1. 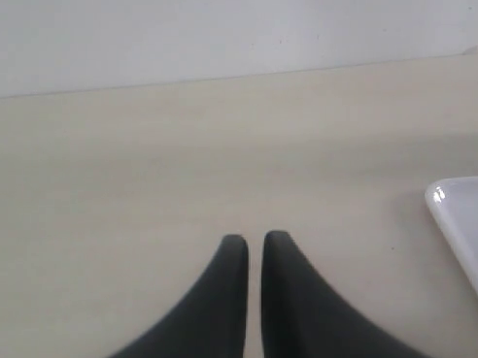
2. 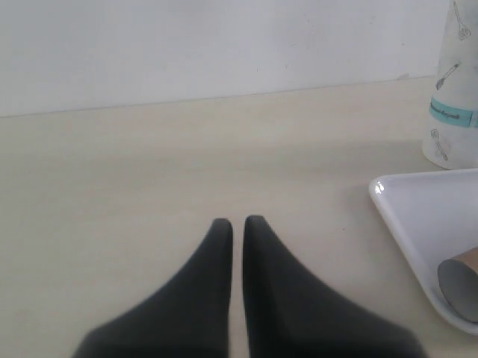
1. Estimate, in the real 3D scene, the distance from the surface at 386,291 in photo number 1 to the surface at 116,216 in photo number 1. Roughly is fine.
23 cm
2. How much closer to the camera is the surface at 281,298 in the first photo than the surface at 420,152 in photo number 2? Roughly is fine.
38 cm
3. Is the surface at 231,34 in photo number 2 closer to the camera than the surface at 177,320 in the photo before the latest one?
nope
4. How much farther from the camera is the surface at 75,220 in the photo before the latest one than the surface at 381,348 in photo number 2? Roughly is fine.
36 cm
